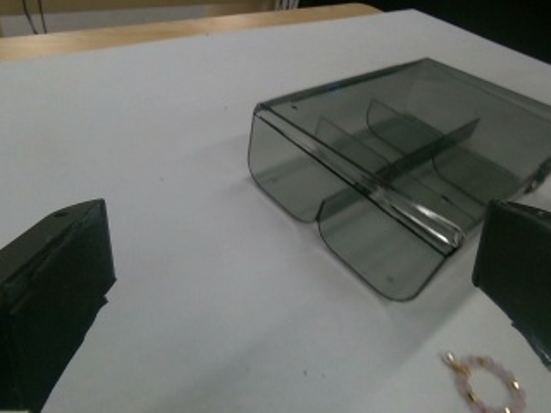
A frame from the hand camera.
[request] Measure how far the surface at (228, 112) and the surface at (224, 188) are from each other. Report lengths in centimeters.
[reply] Close to 9.1 cm.
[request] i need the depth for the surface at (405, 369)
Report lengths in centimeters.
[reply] Estimated at 15.9 cm.
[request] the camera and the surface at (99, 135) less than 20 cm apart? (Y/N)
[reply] N
